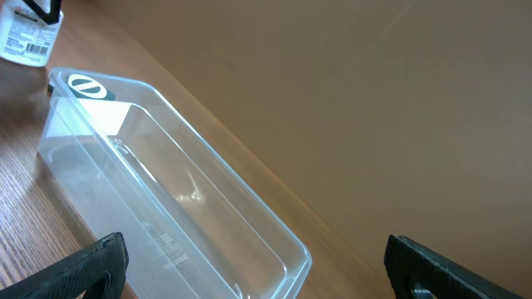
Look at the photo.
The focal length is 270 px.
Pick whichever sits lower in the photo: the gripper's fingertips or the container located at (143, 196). The gripper's fingertips.
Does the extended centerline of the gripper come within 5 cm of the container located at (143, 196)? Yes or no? No.
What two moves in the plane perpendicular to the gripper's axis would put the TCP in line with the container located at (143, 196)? Left: 10.1 cm; down: 5.8 cm.
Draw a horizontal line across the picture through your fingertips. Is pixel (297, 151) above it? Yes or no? Yes.
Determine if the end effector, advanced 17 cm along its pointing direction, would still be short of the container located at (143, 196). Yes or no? No.
